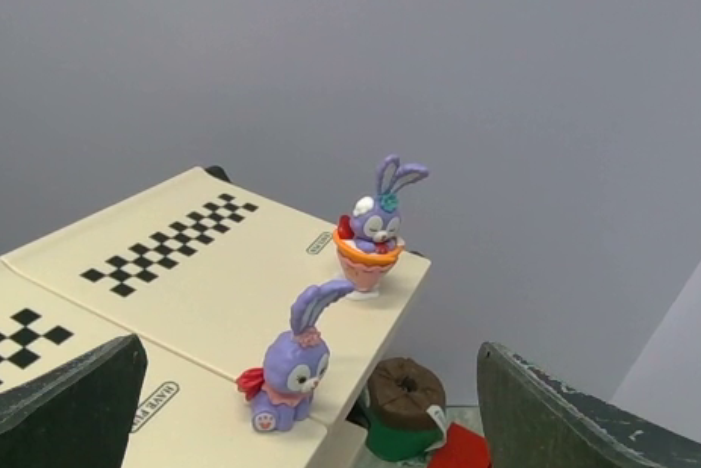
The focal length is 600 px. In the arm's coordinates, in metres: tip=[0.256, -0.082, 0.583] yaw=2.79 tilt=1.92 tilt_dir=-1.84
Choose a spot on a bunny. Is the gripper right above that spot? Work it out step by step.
Bunny: at (371, 224)
Where the gripper would land: below the picture
Offset right in the picture: about 0.049 m
Offset up in the picture: about 0.248 m
Picture right, in the arm's axes = (cos(yaw), sin(yaw)) = (cos(2.79), sin(2.79)) = (-0.939, 0.344)
Picture up, in the arm's axes = (-sin(yaw), cos(yaw)) = (-0.344, -0.939)
Move = offset right * picture right + offset up * picture up = 0.049 * (-0.939, 0.344) + 0.248 * (-0.344, -0.939) = (-0.131, -0.216) m
New position = tip + move = (0.256, -0.082) + (-0.131, -0.216) = (0.125, -0.298) m
Length of the move = sqrt((-0.131)^2 + (-0.216)^2) = 0.253 m
Lined up (within 0.02 m)? 0.253 >= 0.02, so no
